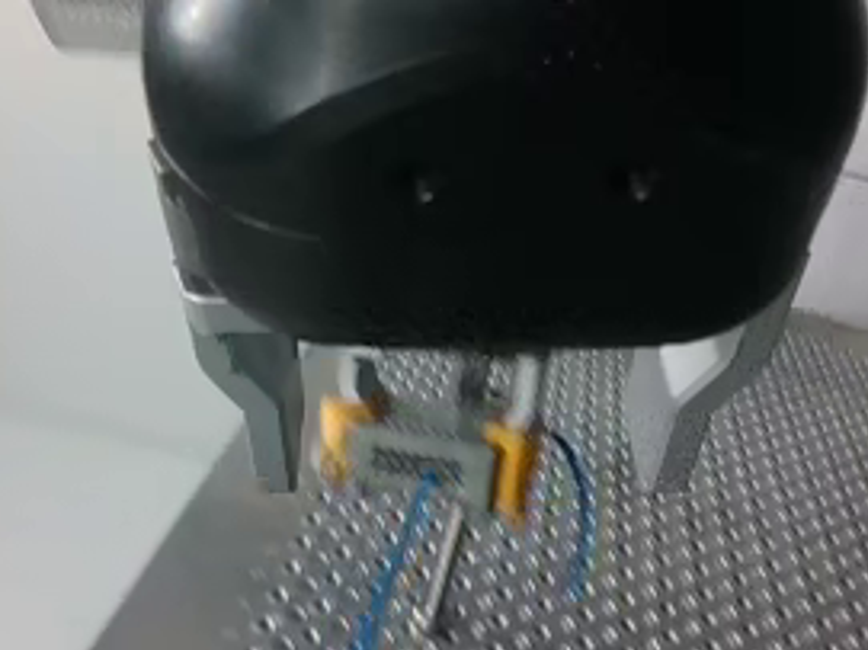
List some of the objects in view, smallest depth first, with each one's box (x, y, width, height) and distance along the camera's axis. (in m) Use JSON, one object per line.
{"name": "metal rod", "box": [416, 506, 52, 131], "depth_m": 0.437}
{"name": "blue wire", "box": [551, 432, 45, 167], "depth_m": 0.500}

